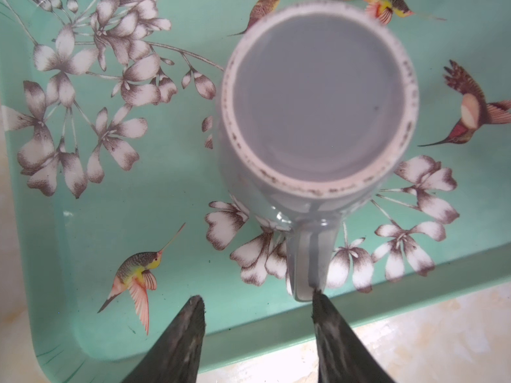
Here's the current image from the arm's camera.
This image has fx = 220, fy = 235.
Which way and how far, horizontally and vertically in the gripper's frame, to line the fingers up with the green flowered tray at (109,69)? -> 0.118 metres left; 0.088 metres up
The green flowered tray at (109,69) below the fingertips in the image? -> no
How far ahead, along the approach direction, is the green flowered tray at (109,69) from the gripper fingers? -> approximately 0.136 metres
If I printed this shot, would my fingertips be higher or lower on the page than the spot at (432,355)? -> higher
